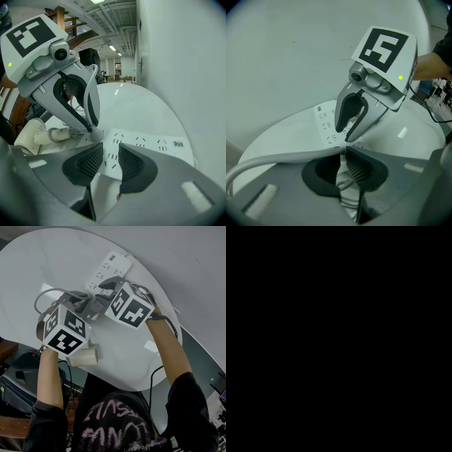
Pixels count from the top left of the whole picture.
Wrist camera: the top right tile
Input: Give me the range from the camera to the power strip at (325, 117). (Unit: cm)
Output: ~19.6 centimetres
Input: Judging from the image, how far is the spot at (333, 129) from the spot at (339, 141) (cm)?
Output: ~3.7 centimetres
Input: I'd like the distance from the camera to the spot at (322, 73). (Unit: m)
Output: ~0.221 metres
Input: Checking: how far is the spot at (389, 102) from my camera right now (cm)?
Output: ~10.2 centimetres
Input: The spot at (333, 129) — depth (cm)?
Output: ~16.8 centimetres
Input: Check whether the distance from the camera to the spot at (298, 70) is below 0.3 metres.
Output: Yes
